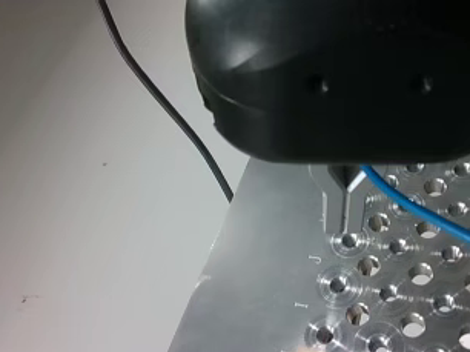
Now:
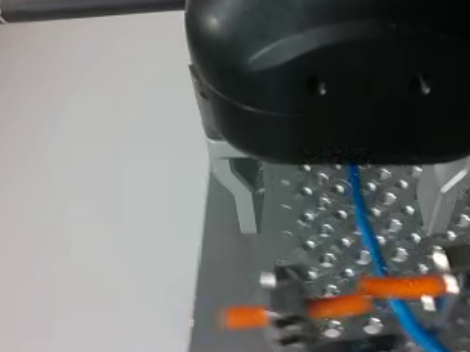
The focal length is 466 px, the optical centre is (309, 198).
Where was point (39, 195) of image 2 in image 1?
out of view
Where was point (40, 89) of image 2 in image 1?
out of view
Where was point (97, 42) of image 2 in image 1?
out of view
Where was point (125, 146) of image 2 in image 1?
out of view
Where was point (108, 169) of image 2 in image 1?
out of view
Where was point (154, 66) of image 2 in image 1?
out of view
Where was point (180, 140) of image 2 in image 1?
out of view
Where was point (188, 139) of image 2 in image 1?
out of view
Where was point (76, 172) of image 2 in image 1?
out of view
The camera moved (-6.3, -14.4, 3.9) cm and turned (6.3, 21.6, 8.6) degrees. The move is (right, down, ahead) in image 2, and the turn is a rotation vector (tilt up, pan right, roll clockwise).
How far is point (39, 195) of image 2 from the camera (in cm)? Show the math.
In image 1: out of view, so can't triangulate
Estimated depth ≈ 31.2 cm
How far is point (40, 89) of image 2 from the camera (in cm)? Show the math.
In image 1: out of view, so can't triangulate
Estimated depth ≈ 39.2 cm
